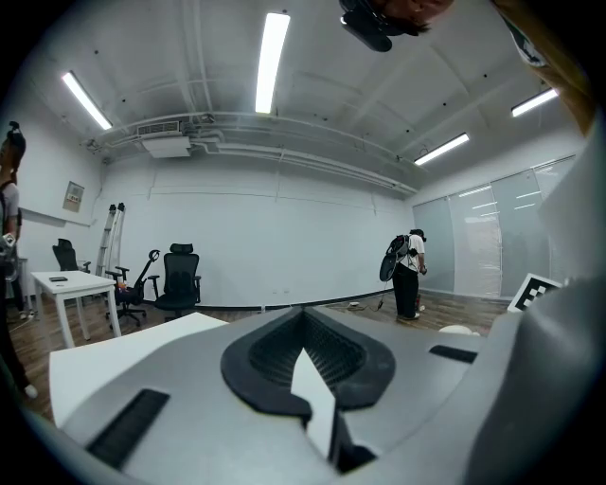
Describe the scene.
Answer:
A wide-angle view from a gripper shows a bright, mostly white room with a wood-look floor and long ceiling lights. Office chairs, a white table and a ladder stand toward the left, while a person wearing a backpack stands near glass panels on the right. Parts of other people are visible at the edges.
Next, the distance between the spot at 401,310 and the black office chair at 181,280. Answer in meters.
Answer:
Best guess: 3.36 meters.
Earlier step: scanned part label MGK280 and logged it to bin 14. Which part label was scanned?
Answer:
The scanned part label was MGK280.
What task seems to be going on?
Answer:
Unclear; perhaps recording with a gripper
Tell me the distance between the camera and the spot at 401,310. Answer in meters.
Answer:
1.94 meters or so.
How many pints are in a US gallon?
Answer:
Eight pints
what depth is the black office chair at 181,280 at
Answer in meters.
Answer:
Looks like 1.57 meters.
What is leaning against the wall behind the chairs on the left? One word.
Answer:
Ladder
